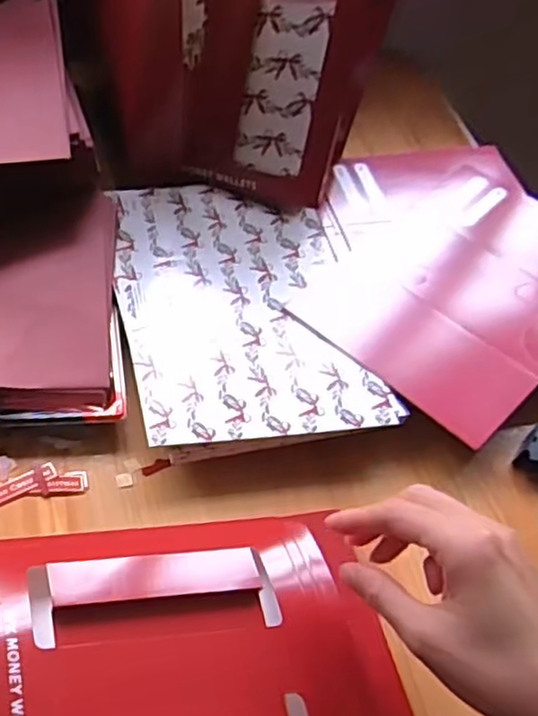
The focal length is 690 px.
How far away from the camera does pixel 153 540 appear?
425 mm

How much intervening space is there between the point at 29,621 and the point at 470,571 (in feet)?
0.735

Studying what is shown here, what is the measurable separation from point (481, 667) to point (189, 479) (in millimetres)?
228

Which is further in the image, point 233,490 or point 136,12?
point 136,12

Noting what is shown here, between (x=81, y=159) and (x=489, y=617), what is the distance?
1.497ft

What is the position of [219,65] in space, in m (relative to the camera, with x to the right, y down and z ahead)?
(-0.047, -0.220, 0.601)

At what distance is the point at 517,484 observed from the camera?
528mm

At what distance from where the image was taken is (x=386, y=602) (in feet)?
1.140

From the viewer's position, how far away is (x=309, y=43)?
1.882 feet

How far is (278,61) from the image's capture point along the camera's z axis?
585 mm

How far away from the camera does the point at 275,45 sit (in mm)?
583

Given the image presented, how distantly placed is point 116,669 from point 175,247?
1.137ft

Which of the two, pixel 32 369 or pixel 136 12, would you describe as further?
pixel 136 12

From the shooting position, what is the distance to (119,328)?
51.6 centimetres

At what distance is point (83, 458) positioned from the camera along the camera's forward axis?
467mm

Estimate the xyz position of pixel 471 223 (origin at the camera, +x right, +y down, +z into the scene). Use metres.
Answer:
(0.159, -0.101, 0.654)

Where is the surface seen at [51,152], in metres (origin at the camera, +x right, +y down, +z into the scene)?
(-0.165, -0.149, 0.532)

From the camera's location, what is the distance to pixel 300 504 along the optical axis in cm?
47.5

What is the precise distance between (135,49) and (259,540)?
0.386 m

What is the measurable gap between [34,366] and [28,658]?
23.0cm
